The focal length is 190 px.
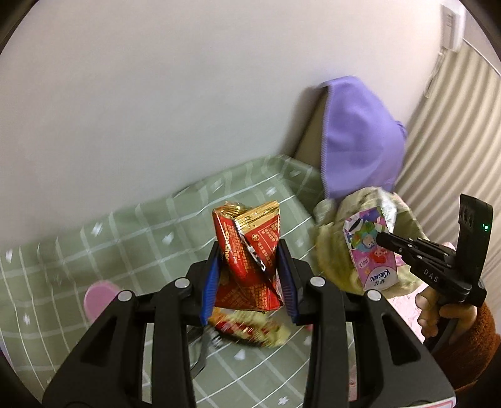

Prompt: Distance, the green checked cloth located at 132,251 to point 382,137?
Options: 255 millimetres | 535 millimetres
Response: 535 millimetres

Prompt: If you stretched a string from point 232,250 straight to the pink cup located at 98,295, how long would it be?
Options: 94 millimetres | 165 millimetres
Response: 165 millimetres

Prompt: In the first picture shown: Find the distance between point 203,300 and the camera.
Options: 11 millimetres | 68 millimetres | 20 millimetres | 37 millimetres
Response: 68 millimetres

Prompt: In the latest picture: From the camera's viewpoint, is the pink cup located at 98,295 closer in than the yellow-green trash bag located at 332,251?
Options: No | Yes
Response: Yes

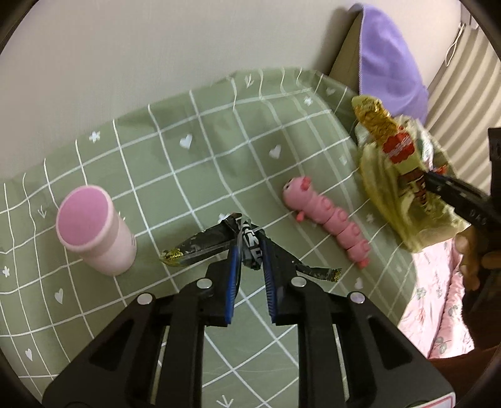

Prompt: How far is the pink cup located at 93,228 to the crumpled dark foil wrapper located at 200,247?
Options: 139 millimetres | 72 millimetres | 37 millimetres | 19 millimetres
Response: 72 millimetres

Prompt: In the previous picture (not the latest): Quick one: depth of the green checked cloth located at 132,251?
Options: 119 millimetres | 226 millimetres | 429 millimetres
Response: 226 millimetres

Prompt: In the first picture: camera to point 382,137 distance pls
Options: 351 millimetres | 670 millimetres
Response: 351 millimetres

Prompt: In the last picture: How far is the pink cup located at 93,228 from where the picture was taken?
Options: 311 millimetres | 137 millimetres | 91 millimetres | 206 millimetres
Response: 91 millimetres

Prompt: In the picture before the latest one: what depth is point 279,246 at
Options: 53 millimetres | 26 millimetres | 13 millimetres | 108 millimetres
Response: 108 millimetres

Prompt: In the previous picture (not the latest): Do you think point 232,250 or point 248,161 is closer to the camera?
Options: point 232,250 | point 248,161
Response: point 232,250

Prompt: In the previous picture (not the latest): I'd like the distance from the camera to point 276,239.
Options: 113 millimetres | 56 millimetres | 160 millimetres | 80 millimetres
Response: 113 millimetres

